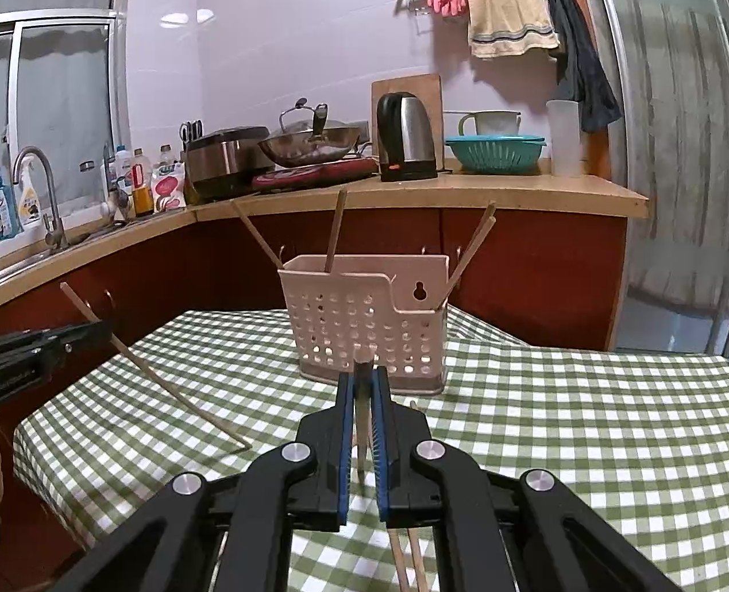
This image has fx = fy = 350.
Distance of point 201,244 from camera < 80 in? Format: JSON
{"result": true}
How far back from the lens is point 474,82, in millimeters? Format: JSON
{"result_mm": 978}
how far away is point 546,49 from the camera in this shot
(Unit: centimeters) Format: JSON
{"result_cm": 76.1}
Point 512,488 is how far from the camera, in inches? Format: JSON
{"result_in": 2.7}
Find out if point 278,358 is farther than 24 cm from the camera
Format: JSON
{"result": true}
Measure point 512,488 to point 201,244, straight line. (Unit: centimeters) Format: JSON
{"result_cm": 108.2}
